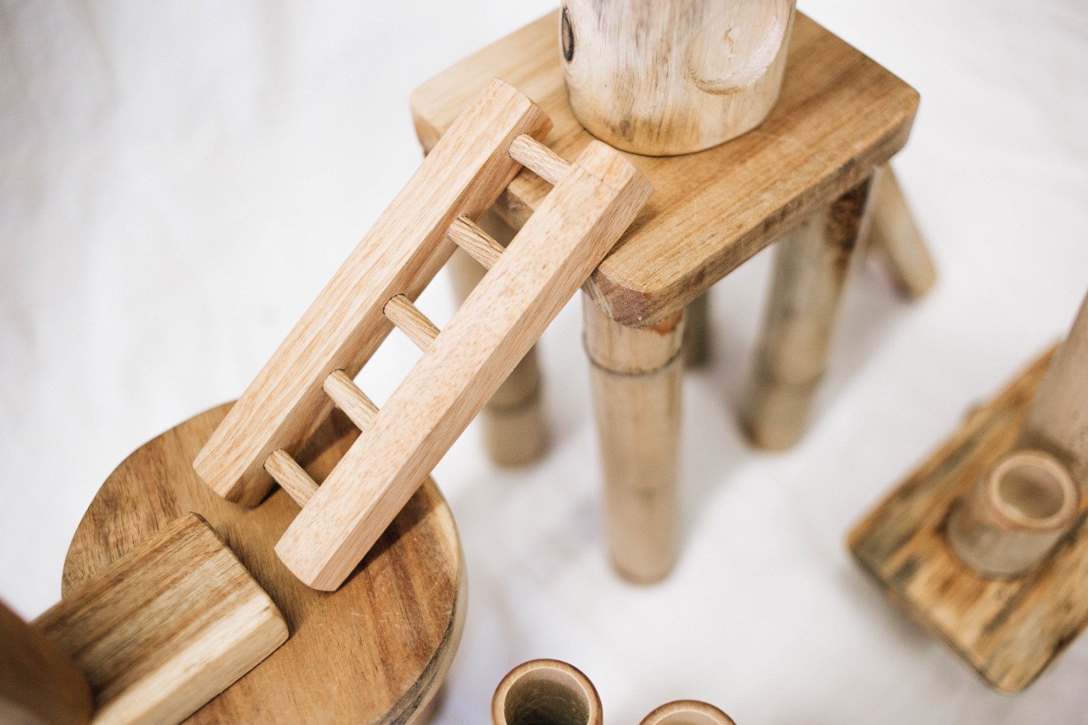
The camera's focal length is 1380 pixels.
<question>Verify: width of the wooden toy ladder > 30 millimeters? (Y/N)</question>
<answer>Y.</answer>
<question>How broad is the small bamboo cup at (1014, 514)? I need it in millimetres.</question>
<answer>30</answer>
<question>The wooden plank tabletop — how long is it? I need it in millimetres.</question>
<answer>129</answer>
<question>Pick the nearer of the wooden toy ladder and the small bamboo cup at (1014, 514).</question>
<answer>wooden toy ladder</answer>
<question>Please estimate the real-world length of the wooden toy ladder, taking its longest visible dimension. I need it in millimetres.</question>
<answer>131</answer>
